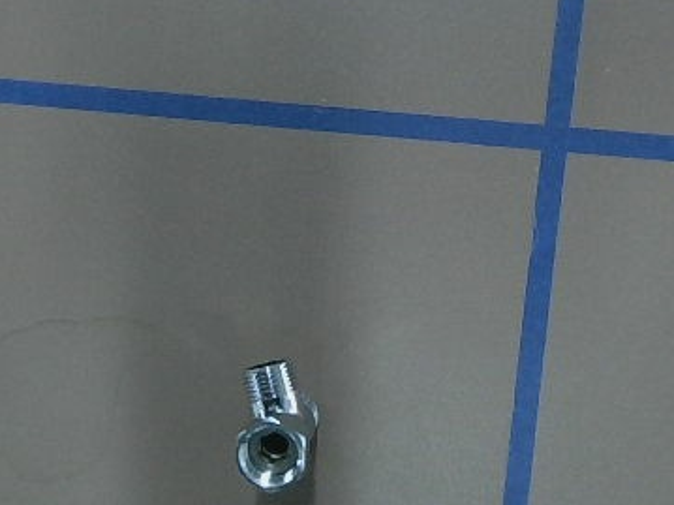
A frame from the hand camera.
Operator: Distance of the spot at pixel (245,72) from the lens (mm)? Answer in JSON.
Robot: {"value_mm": 352}
Operator: What depth does the camera see the spot at pixel (567,254) at (mm)? Answer in JSON.
Robot: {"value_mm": 343}
Operator: I'd like to know the distance between the spot at pixel (55,4) and the spot at pixel (355,318). Give it in mm. Answer in JSON.
Robot: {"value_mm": 178}
Operator: How far is the spot at pixel (644,117) from me, looking through this camera (mm)? Answer in JSON.
Robot: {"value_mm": 337}
